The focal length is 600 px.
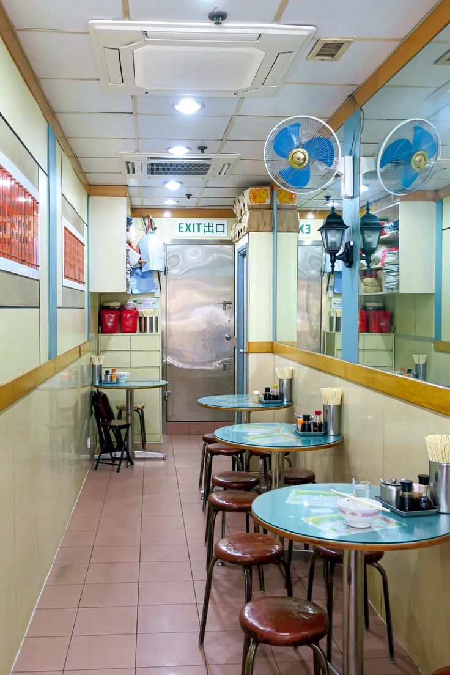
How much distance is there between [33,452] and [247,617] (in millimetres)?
1657

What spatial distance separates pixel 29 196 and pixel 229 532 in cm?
289

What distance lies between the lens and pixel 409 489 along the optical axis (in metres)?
2.42

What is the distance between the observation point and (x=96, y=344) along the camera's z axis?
25.6ft

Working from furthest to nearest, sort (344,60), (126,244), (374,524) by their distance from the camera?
1. (126,244)
2. (344,60)
3. (374,524)

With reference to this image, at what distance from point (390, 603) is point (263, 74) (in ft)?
9.82

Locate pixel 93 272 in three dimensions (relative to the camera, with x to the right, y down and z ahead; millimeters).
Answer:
(-1512, -740, 6902)

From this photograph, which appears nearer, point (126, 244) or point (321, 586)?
point (321, 586)

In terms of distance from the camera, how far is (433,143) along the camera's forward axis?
270 centimetres

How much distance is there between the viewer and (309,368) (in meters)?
4.89

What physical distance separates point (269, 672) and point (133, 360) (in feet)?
18.2

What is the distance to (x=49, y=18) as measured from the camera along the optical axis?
2.89 metres

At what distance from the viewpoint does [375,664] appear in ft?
9.39

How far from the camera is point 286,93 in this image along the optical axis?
12.9ft

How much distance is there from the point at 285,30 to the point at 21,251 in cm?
173

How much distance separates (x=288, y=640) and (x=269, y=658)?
96 cm

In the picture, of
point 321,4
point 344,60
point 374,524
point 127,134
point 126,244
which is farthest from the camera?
point 126,244

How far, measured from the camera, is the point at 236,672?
2793 millimetres

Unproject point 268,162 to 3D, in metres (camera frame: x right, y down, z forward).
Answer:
(0.26, -1.06, 3.63)

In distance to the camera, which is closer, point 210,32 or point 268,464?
point 210,32

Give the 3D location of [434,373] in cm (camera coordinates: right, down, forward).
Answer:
(95, 16, 272)

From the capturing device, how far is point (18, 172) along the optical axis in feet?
10.1

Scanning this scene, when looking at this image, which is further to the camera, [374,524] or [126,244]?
[126,244]
